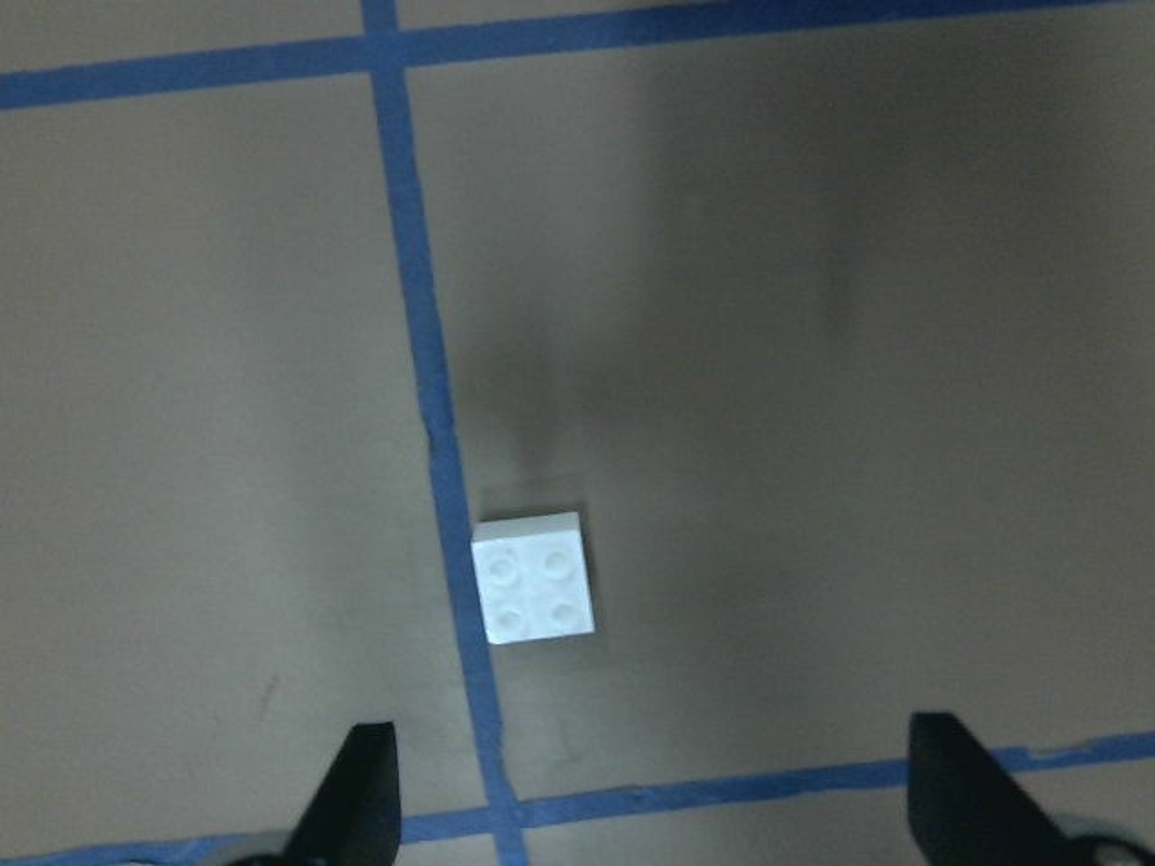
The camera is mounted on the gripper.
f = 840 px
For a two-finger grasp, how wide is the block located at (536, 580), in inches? Just about 1.3 inches.
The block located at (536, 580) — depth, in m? Around 0.244 metres.
